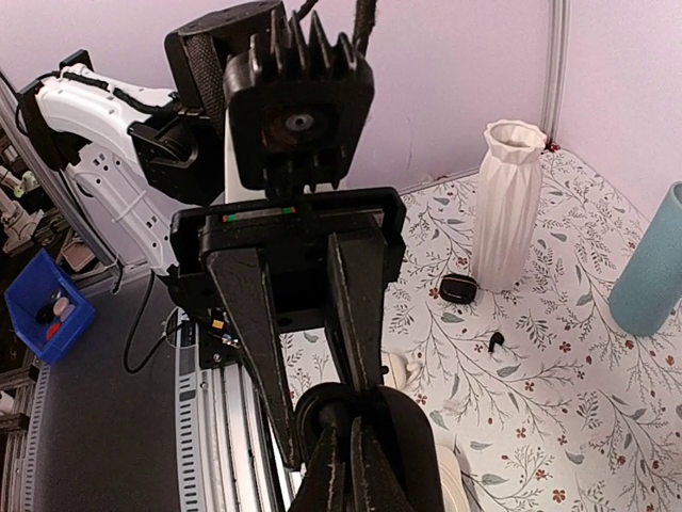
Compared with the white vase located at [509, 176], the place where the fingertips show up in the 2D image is lower.
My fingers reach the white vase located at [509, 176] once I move 18.1 cm to the right, 1.0 cm up and 29.7 cm forward.
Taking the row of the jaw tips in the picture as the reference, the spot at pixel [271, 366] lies above it.
